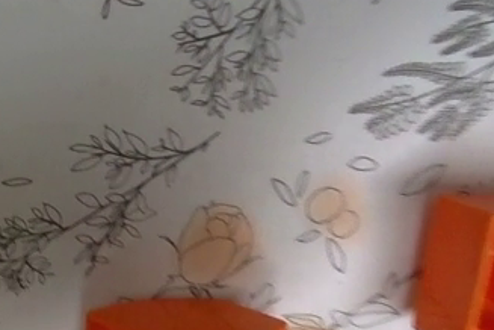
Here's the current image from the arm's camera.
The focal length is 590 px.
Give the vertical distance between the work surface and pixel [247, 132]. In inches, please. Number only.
0.0
